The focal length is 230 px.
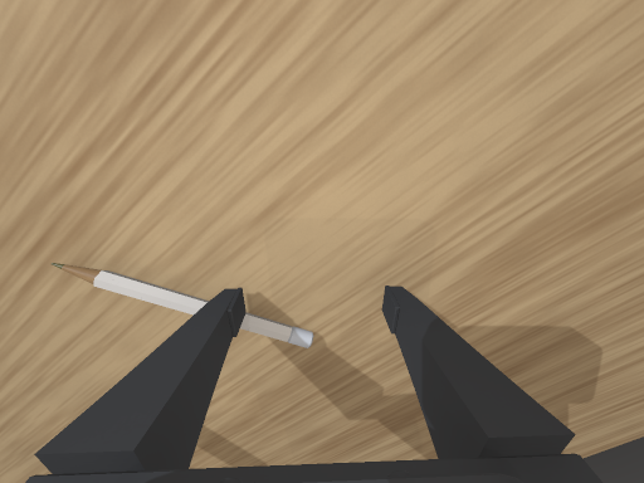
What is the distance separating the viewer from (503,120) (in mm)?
96

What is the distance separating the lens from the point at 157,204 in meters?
0.106

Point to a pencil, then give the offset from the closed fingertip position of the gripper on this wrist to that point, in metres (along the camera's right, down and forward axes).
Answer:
(184, 302), offset (-0.066, 0.001, -0.003)

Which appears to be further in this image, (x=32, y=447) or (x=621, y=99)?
(x=32, y=447)

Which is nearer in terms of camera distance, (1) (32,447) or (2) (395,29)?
(2) (395,29)

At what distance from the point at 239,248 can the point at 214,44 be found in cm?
8.1

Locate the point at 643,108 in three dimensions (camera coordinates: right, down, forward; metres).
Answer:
(0.132, -0.054, 0.095)

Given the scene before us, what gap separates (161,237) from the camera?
112mm

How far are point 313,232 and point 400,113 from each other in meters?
0.062

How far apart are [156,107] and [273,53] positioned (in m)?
0.050

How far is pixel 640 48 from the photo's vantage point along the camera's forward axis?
0.087 m

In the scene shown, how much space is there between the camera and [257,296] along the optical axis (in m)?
0.127

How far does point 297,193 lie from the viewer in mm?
106

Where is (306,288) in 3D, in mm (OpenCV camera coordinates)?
(-9, 26, 126)

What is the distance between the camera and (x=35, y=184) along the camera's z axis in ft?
0.333

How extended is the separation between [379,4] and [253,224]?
3.77 inches

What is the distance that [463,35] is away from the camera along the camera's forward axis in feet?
0.278

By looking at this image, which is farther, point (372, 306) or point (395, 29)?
point (372, 306)
